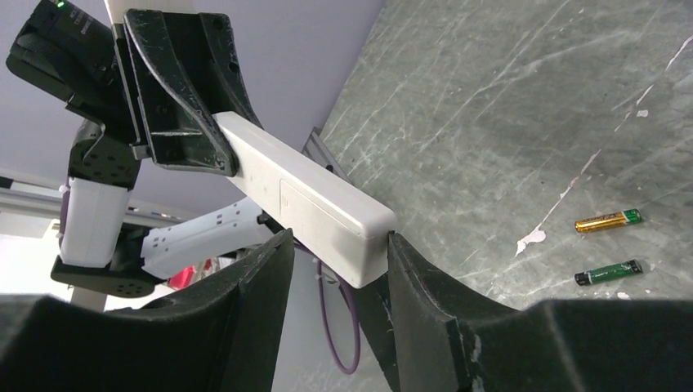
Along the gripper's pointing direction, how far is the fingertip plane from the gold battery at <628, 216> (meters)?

0.073

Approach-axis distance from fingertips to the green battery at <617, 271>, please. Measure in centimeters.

4.2

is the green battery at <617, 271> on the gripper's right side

yep

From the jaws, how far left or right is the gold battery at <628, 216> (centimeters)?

right by 20.9

